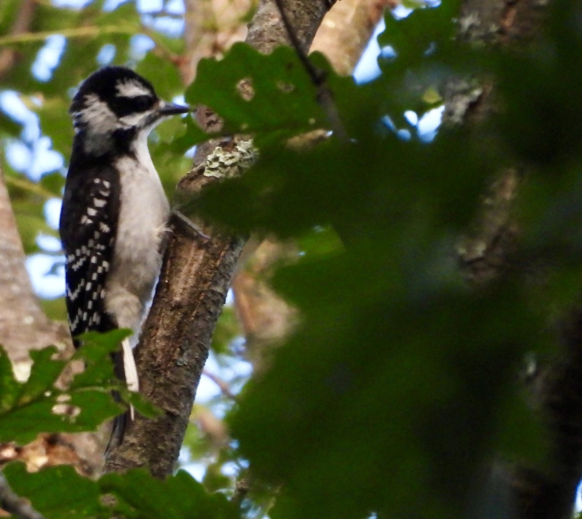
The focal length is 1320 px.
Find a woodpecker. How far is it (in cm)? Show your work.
Pixel: (114, 209)
Edge pixels: (111, 436), (117, 66)
Span in pixels = √((117 − 111)² + (436 − 66)²) = 370 px
Actual span ≈ 15.0 cm
Depth = focal length × actual span ÷ span in pixels = 1320 × 15.0 ÷ 370 = 53.5 cm
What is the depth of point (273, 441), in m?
0.230
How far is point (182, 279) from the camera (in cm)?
40.4
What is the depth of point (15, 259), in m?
0.508
